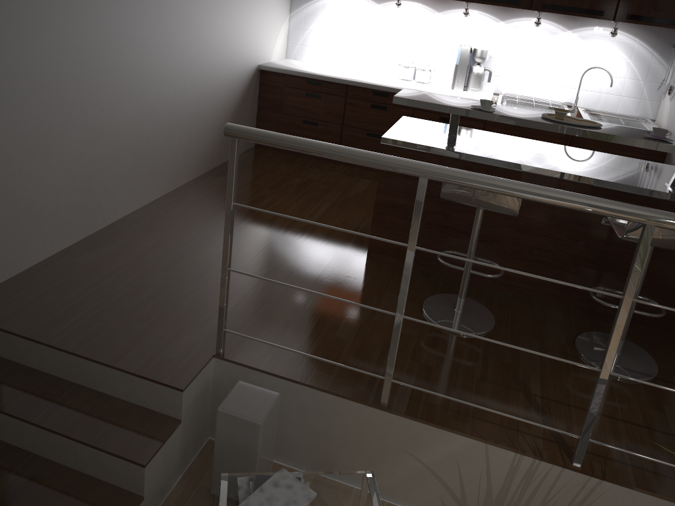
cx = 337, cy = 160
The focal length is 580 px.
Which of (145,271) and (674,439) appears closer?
(674,439)

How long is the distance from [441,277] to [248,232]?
1.26m

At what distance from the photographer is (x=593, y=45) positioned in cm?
505

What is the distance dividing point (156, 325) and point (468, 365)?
1.47 m

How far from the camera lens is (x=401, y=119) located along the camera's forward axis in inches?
153

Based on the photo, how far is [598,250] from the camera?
3202 mm

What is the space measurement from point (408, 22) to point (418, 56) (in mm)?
329

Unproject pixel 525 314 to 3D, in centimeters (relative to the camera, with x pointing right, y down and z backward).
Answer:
(104, 85, -320)

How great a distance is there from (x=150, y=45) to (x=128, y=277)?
1.49 meters

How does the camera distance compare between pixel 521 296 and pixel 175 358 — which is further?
pixel 521 296

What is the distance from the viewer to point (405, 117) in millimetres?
3969

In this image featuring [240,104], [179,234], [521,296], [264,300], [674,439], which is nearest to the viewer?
[674,439]

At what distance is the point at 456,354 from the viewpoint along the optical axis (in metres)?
2.77

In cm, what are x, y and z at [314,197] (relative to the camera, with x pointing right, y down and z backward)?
(-18, 29, -449)

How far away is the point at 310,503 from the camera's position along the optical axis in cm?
195

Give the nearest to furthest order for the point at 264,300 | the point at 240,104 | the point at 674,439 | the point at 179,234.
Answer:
the point at 674,439 → the point at 264,300 → the point at 179,234 → the point at 240,104

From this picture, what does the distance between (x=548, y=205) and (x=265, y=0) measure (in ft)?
10.4

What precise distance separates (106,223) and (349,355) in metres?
1.84

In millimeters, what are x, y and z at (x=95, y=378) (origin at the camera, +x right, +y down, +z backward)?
(-1028, 925, -2449)

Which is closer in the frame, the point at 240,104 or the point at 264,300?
the point at 264,300

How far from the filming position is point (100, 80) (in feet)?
10.8

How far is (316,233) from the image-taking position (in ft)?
12.7

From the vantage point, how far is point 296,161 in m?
5.30
